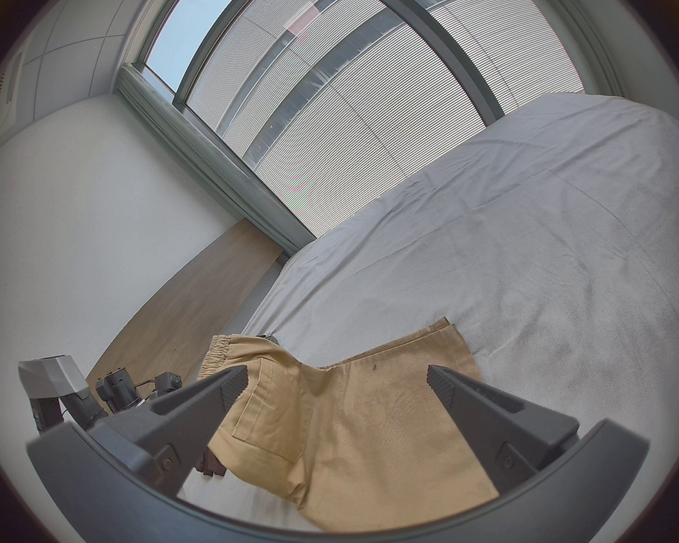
| viewer distance to pixel (350, 147) (centimeters) | 102.1 |
| camera depth of pixel (443, 212) (centimeters) | 44.9 |
| measured depth of pixel (364, 309) (centimeters) | 40.9 |
